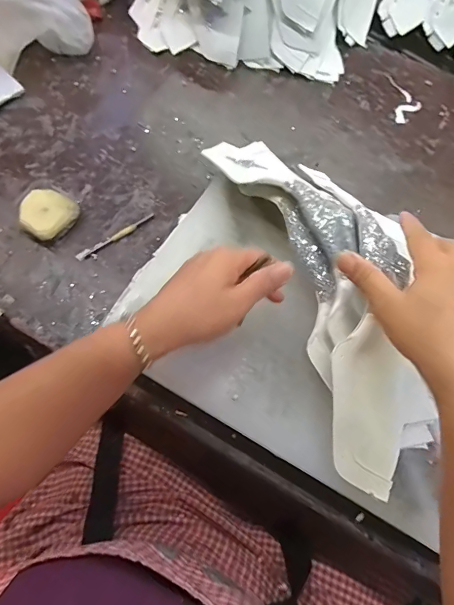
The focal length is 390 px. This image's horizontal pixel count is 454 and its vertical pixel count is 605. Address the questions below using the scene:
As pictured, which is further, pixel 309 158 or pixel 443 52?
pixel 443 52

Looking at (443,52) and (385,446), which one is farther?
(443,52)

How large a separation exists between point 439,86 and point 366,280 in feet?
1.658

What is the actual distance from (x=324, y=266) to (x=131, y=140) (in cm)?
34.5

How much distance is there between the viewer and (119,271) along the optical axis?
1.535ft

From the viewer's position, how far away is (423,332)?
26.8 centimetres

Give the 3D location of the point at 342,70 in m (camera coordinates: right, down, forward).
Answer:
(0.183, -0.367, 0.623)

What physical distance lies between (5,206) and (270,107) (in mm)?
394

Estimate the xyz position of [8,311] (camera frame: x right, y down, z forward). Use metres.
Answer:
(-0.244, 0.010, 0.439)

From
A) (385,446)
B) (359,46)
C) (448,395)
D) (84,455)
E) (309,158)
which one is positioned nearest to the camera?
(448,395)

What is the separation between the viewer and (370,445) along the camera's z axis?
0.346m

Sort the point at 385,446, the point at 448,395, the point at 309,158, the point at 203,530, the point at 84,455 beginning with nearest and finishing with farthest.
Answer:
the point at 448,395, the point at 385,446, the point at 203,530, the point at 84,455, the point at 309,158

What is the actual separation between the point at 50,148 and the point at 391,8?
23.89 inches

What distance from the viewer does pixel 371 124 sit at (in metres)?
0.583

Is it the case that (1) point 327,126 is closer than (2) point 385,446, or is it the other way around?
(2) point 385,446

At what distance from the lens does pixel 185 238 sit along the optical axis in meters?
0.441

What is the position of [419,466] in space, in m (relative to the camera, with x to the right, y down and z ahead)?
(0.170, 0.145, 0.347)

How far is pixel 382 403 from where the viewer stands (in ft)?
1.155

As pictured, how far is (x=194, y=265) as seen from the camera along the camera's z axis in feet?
1.060

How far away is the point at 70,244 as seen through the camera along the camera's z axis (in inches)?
18.78

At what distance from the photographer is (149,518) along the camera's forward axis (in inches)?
18.11

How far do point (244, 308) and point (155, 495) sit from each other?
11.74 inches

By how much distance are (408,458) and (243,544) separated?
9.28 inches
